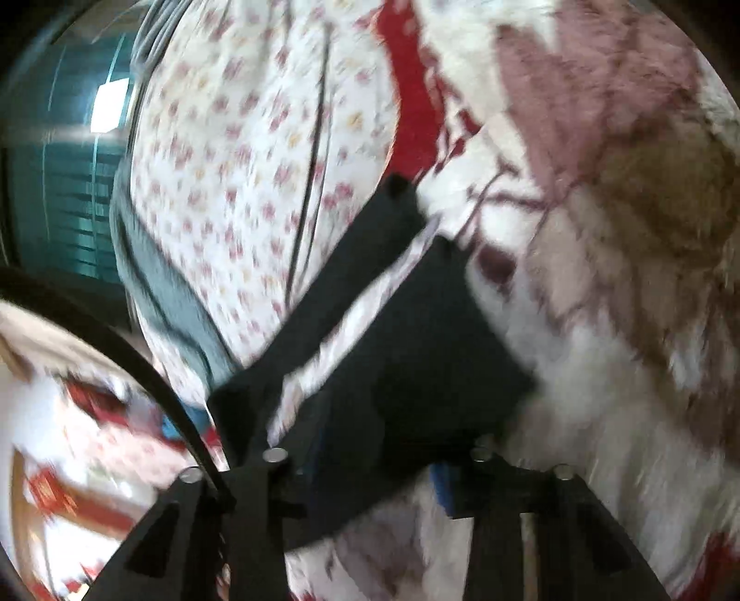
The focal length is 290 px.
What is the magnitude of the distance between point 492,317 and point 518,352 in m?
0.021

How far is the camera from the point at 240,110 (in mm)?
308

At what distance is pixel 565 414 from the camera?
0.259ft

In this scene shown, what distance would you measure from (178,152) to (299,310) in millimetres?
390

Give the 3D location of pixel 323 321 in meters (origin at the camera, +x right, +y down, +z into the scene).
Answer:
(-0.045, -0.002, 0.273)

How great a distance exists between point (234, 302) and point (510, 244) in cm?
53.3

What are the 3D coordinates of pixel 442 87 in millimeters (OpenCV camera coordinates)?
(58, -192, 167)

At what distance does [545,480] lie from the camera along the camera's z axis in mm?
70

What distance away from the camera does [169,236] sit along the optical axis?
46.6 cm

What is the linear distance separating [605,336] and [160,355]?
1060mm

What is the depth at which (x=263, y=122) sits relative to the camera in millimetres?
317

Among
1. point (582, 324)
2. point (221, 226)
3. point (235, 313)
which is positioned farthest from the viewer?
point (235, 313)

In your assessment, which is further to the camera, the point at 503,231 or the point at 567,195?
the point at 503,231

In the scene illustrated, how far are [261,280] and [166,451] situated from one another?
3.996 feet

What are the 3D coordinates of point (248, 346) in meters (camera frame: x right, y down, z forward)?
(-0.271, 0.049, 0.588)

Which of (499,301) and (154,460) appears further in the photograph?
(154,460)

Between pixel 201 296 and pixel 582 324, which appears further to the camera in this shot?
pixel 201 296

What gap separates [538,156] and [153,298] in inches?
31.55

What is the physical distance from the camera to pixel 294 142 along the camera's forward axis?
0.316 meters

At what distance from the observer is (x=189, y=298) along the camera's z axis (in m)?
0.562

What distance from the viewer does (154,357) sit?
31.90 inches

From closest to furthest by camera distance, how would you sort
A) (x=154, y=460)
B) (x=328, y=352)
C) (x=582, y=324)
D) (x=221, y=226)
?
(x=582, y=324), (x=328, y=352), (x=221, y=226), (x=154, y=460)

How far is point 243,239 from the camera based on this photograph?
17.17 inches
